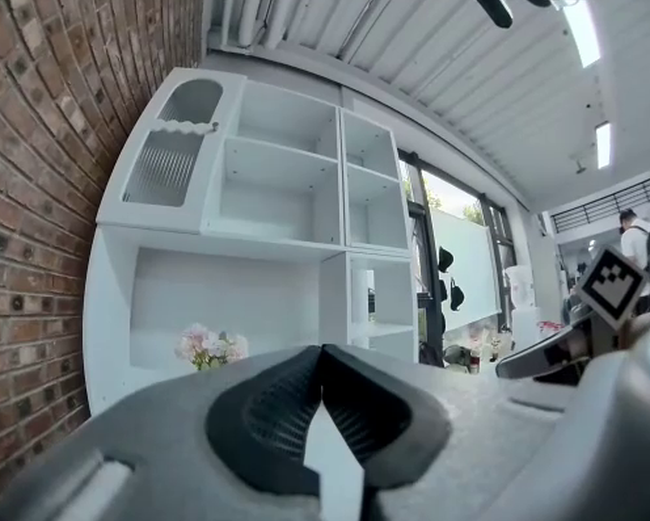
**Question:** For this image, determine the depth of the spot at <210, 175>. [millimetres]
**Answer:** 449 mm

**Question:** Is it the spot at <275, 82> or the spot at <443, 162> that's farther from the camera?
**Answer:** the spot at <443, 162>

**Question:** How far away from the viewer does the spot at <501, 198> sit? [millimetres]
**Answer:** 2609 mm

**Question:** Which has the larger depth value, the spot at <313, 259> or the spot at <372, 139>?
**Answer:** the spot at <372, 139>

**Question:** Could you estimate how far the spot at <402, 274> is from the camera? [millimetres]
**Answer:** 719 mm

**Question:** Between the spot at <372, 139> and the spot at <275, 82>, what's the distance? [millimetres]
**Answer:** 839 mm

